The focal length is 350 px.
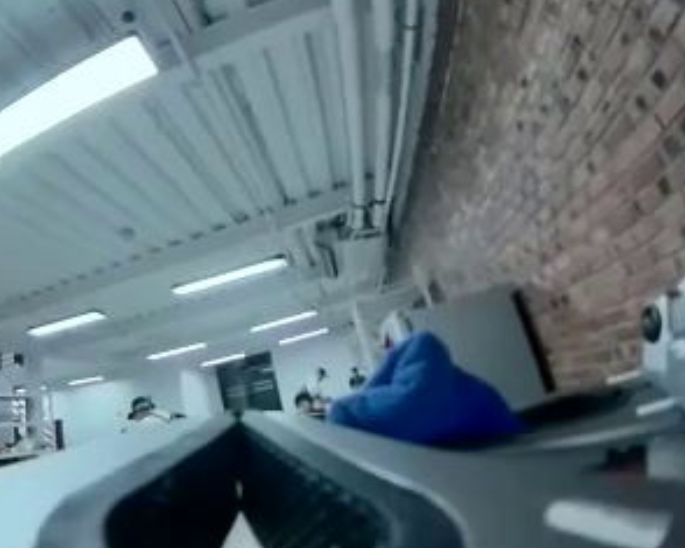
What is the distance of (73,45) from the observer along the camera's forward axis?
1.012 m

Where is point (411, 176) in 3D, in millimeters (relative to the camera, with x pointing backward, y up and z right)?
(-2613, 708, 524)

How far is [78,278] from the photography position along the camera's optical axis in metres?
2.972

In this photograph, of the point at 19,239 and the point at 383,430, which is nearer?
the point at 383,430

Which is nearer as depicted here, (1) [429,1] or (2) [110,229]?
(1) [429,1]

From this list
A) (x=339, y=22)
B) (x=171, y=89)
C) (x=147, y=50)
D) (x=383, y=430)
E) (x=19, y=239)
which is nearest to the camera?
(x=383, y=430)

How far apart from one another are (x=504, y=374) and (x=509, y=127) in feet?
3.208

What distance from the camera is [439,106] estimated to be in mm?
1722

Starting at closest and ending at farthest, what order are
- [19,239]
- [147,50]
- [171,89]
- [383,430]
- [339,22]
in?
[383,430]
[147,50]
[339,22]
[171,89]
[19,239]

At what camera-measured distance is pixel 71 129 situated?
122.1 cm

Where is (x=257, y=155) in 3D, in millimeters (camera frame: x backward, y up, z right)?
(-2289, 830, -559)

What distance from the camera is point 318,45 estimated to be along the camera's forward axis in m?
1.649

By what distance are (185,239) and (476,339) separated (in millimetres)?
2601

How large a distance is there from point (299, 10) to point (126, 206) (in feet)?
6.179

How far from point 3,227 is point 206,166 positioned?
1.720 metres

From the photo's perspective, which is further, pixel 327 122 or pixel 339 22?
pixel 327 122

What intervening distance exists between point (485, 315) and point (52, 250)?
325.5 centimetres

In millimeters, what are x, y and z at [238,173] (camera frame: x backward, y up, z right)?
(-2429, 746, -738)

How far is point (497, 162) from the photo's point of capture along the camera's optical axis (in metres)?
1.452

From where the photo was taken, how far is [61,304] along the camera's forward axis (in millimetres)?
2956

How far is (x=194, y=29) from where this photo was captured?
1246mm

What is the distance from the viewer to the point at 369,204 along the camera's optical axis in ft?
9.040

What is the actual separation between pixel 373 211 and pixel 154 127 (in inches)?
70.37
